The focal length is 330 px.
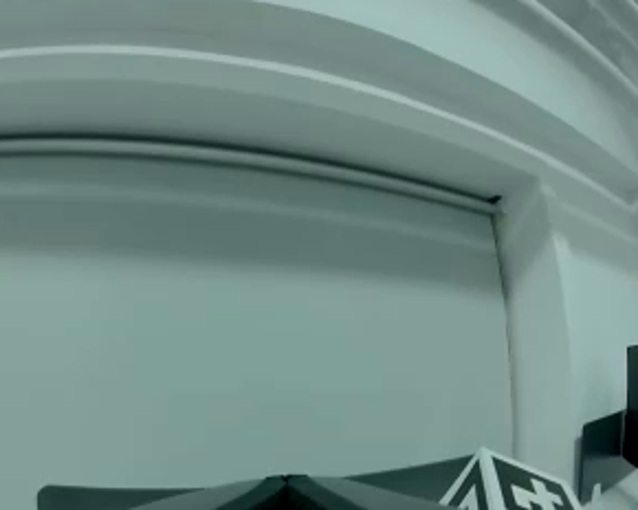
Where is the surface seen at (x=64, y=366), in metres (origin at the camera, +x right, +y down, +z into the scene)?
(-0.561, 0.230, 0.580)

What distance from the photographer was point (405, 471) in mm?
509

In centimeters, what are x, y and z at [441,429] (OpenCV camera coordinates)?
(36.3, 48.8, 85.0)

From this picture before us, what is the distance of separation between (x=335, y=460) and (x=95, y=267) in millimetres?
753

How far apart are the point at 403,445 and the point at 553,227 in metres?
0.843

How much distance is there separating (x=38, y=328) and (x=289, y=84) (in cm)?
83.1

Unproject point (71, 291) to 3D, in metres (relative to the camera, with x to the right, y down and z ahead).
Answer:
(-0.569, 0.066, 0.643)

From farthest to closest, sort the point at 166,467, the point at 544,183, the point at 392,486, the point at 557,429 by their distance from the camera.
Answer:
the point at 544,183
the point at 557,429
the point at 166,467
the point at 392,486

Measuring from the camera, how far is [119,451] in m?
0.557

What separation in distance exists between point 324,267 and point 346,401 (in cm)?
35.6

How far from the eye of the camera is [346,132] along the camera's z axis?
35.79 inches

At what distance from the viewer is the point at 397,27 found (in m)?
0.880

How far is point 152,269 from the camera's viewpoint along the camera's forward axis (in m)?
0.730

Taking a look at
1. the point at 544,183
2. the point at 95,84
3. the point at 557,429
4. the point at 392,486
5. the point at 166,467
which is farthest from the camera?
the point at 544,183

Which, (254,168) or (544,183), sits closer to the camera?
(254,168)

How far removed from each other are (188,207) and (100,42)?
0.503 m

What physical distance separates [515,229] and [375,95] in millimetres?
688

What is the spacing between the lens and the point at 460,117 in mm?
1043

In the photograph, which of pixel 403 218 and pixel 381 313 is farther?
pixel 403 218

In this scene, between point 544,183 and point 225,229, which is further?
point 544,183

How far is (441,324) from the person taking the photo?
97.1 centimetres

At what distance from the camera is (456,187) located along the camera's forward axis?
116.3cm

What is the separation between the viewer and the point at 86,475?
51.0 cm
